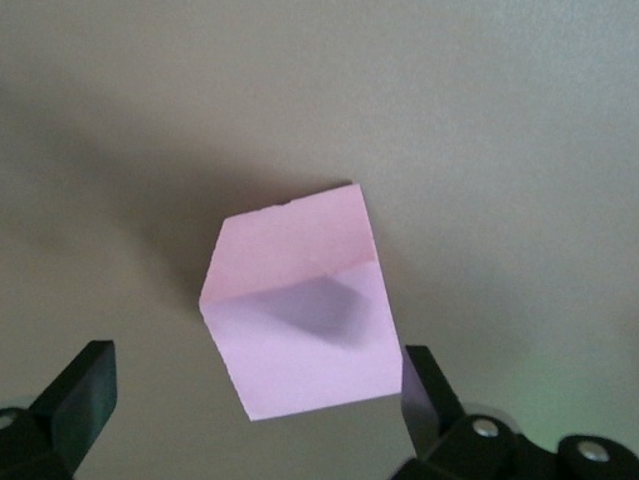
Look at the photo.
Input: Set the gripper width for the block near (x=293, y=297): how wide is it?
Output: about 61 mm
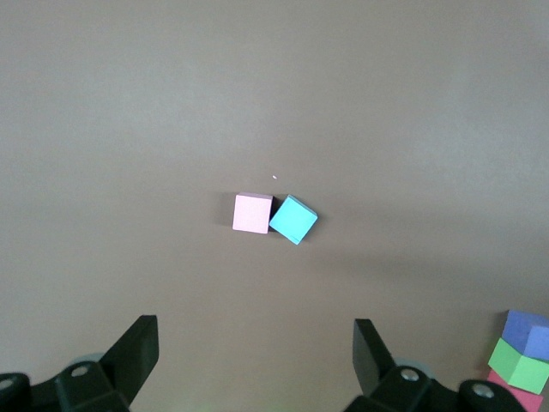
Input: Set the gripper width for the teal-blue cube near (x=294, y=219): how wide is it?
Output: about 61 mm
